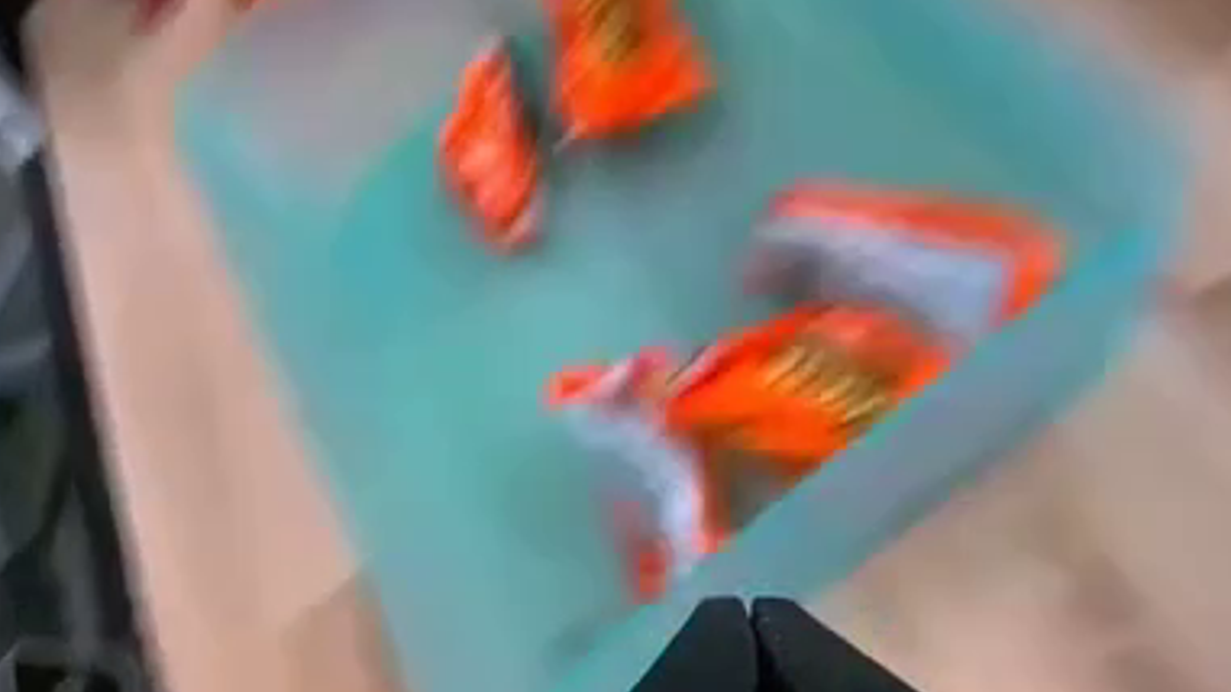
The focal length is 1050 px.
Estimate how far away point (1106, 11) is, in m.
0.275
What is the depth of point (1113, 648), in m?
0.227
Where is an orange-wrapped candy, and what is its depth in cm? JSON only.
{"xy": [628, 56], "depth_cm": 31.9}
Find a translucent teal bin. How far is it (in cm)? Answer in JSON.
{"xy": [903, 85], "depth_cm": 29.5}
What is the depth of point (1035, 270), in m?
0.242
